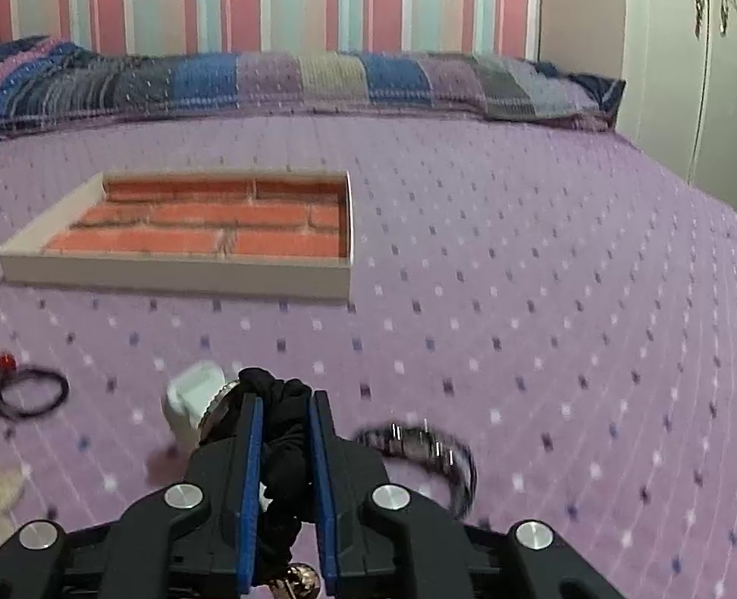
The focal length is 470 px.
Of the point at (18, 474) and the point at (81, 407), the camera is farther from the point at (81, 407).
Looking at the point at (147, 528) and the point at (194, 343), the one further back is the point at (194, 343).
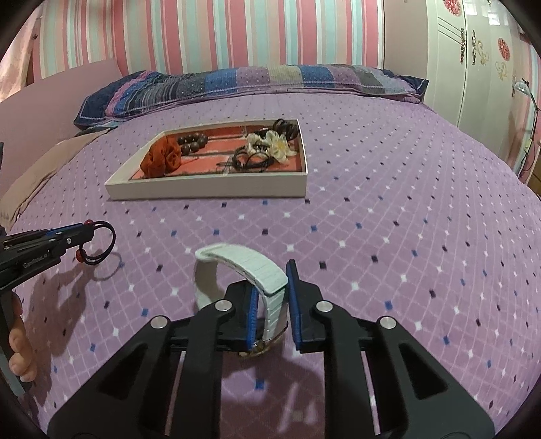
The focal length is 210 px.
Of the point at (289, 388) and the point at (447, 252), the camera is farther from the point at (447, 252).
Looking at the point at (305, 204) and the point at (179, 122), the one further back is the point at (179, 122).
